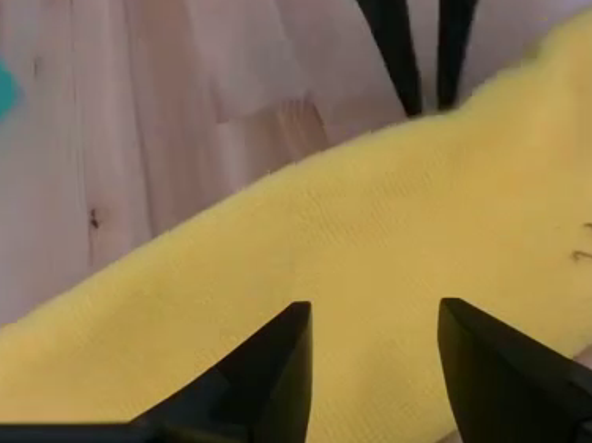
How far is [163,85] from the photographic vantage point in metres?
0.25

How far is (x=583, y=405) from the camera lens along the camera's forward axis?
2.32 inches

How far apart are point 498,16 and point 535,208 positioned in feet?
0.37

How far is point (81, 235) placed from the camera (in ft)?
0.70

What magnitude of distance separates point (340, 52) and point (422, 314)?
13.7 centimetres

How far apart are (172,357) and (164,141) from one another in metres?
0.11

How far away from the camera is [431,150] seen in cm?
16.6

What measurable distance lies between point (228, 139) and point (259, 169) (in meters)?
0.02

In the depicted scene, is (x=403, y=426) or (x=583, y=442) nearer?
(x=583, y=442)

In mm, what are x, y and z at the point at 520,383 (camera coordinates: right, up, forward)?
(31, -22, 67)

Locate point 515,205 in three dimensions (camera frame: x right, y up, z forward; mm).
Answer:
(70, 5, 159)

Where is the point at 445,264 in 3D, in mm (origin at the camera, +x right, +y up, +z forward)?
(46, -13, 154)

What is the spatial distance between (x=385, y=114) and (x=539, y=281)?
0.10 m

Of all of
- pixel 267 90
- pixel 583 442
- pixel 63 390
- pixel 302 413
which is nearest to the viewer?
pixel 583 442

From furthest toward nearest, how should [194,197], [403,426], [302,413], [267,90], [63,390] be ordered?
[267,90] > [194,197] > [63,390] > [403,426] > [302,413]

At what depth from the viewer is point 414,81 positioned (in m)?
0.19

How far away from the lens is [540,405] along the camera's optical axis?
0.06 meters

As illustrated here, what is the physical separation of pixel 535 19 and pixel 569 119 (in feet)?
0.25

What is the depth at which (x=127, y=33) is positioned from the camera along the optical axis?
10.99 inches

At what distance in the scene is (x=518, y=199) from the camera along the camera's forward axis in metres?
0.16

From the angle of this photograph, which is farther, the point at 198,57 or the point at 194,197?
the point at 198,57

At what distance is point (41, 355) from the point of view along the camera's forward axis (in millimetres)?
163

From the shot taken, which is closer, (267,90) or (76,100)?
(267,90)
